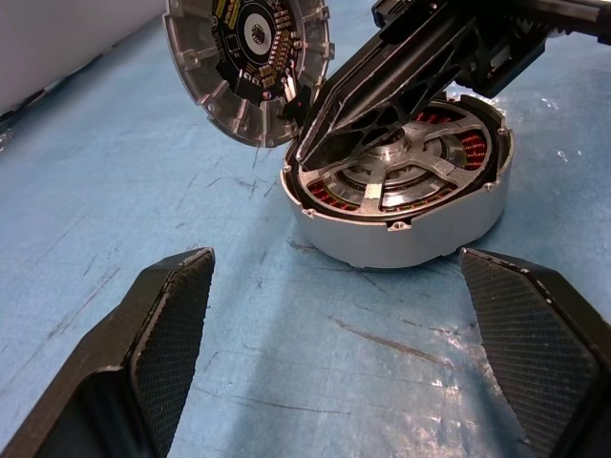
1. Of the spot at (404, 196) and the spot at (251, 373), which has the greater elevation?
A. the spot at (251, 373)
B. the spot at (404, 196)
B
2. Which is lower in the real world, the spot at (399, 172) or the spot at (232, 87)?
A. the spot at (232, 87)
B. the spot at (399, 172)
B
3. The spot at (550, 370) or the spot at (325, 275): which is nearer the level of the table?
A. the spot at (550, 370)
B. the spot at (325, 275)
B
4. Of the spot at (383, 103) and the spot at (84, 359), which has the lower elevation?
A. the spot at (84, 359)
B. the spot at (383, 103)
B
